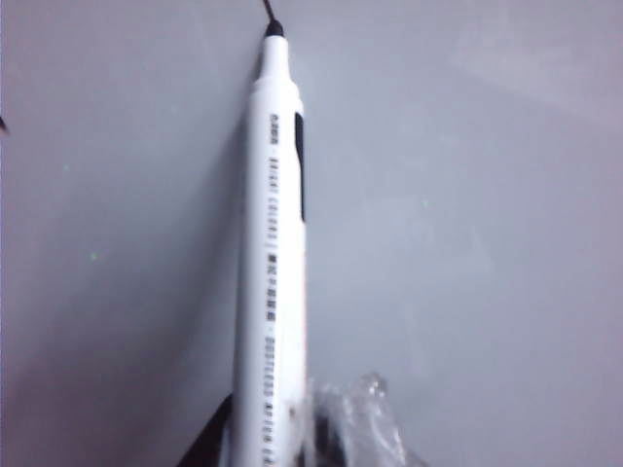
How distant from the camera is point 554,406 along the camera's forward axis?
0.629ft

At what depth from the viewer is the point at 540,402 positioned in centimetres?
19.1

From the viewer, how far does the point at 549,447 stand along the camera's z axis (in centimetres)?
19.8

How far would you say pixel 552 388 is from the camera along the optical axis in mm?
191

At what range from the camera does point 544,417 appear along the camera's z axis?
0.192 meters

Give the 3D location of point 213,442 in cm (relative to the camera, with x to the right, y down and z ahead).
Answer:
(-1.9, 3.9, 8.3)

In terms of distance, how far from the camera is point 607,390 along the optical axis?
193 millimetres

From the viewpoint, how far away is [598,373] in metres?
0.192

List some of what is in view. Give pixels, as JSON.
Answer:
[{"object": "marker pen", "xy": [273, 253]}]

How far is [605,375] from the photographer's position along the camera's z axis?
19.3 cm
